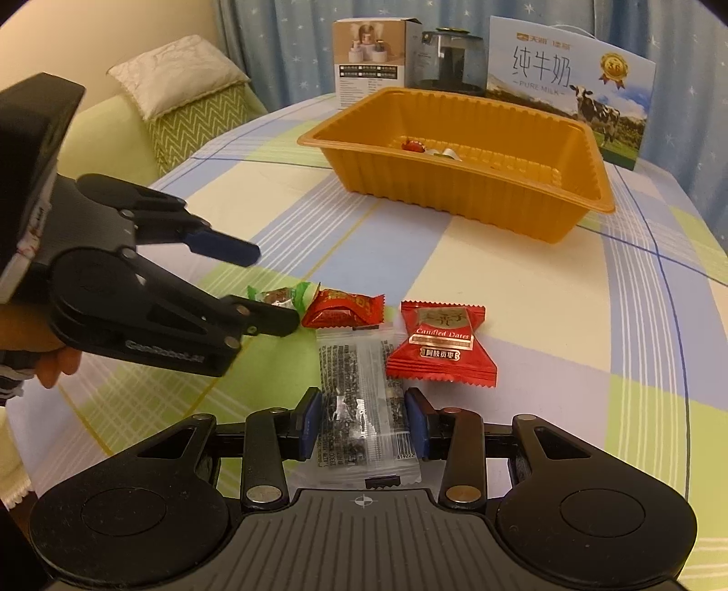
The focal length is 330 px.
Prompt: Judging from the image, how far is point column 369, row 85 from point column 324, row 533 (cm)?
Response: 64.4 centimetres

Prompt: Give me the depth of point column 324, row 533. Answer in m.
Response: 0.047 metres

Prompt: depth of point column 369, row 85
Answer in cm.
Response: 51.3 centimetres

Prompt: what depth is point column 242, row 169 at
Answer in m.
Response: 0.392 metres

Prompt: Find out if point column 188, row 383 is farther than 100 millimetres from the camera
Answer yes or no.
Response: yes

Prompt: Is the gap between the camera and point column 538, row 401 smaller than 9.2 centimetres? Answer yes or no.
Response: no

